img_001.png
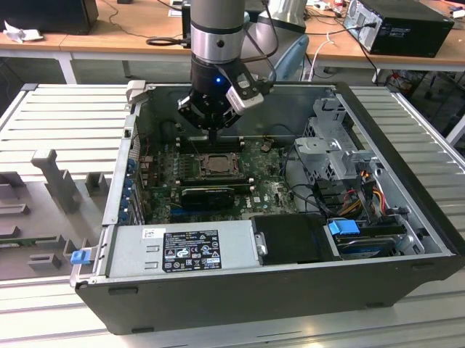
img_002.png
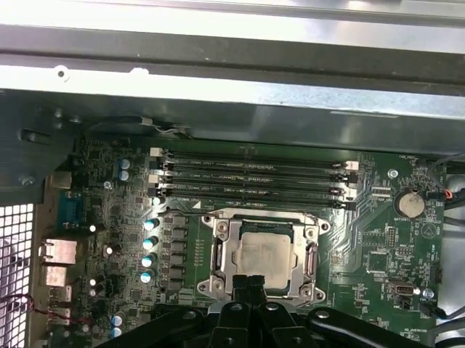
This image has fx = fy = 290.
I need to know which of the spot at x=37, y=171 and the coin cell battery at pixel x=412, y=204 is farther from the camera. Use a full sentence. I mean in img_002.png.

Between the spot at x=37, y=171 and the coin cell battery at pixel x=412, y=204, the more distant from the lens is the coin cell battery at pixel x=412, y=204.

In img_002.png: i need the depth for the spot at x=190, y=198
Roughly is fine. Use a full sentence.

The distance between the camera and the spot at x=190, y=198 comes out to 23 centimeters.

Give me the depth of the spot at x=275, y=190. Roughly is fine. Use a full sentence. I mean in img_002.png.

The spot at x=275, y=190 appears at a camera distance of 23 centimeters.

